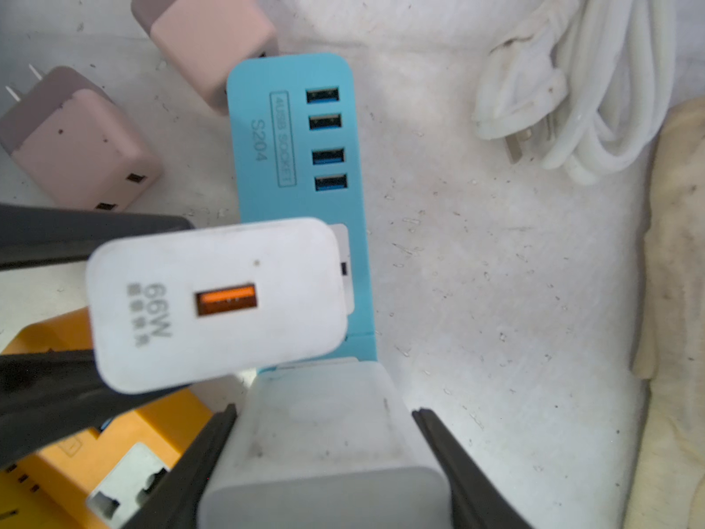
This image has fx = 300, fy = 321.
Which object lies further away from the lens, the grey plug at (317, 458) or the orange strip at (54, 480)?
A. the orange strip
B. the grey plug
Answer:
A. the orange strip
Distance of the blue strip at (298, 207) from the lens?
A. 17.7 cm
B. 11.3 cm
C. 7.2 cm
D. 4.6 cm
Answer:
B. 11.3 cm
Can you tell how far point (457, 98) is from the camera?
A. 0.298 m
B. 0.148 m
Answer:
B. 0.148 m
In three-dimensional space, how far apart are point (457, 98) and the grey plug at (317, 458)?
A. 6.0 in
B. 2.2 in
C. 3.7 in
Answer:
A. 6.0 in
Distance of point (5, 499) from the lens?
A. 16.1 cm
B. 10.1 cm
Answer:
B. 10.1 cm
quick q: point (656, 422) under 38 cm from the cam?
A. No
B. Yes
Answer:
B. Yes
